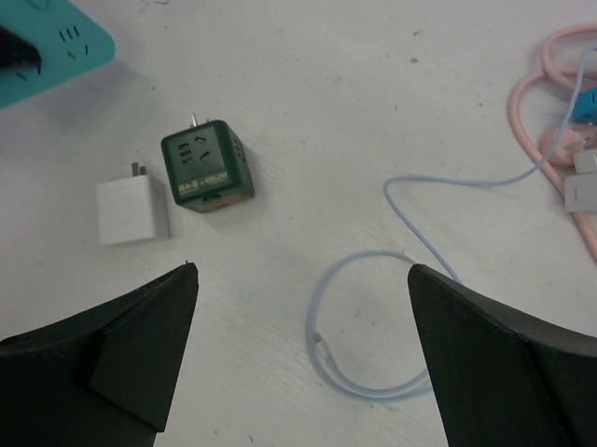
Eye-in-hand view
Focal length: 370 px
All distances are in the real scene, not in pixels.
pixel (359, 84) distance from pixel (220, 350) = 271 millimeters
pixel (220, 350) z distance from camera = 323 millimeters
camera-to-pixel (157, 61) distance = 358 millimeters
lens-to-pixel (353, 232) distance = 322 millimeters
